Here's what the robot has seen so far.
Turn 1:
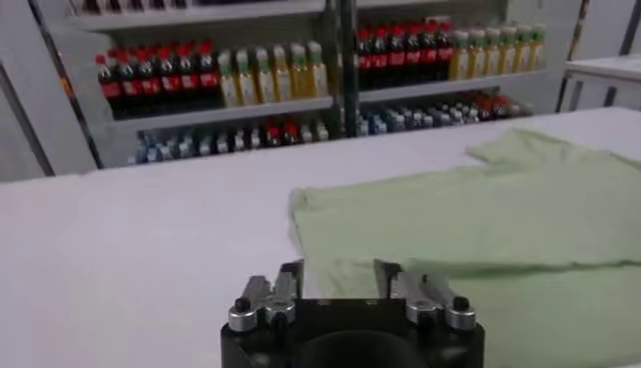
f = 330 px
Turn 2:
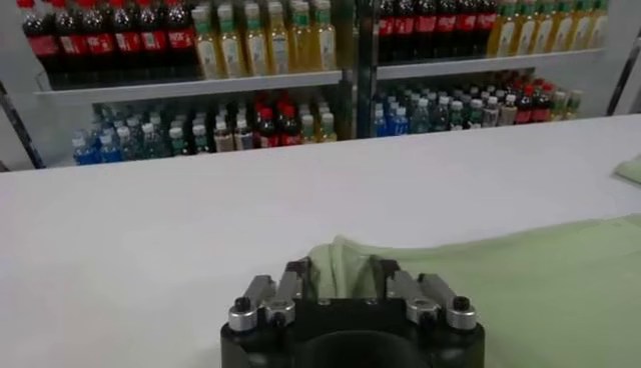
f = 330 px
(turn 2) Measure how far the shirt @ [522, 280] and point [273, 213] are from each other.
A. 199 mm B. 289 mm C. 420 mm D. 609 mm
A. 199 mm
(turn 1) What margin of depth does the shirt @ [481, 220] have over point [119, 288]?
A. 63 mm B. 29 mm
A. 63 mm
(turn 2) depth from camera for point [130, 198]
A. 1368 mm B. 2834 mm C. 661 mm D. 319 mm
D. 319 mm
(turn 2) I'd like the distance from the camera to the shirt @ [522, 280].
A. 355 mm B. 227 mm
B. 227 mm
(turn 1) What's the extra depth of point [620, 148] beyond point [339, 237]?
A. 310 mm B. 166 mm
B. 166 mm
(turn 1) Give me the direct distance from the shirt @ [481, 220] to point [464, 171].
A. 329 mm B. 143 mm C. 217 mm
B. 143 mm
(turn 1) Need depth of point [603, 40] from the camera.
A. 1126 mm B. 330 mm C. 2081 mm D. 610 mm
C. 2081 mm
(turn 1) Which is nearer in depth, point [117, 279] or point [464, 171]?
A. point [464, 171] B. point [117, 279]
B. point [117, 279]
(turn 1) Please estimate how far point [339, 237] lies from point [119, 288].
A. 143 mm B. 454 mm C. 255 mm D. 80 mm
C. 255 mm
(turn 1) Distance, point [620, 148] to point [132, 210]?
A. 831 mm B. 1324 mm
A. 831 mm
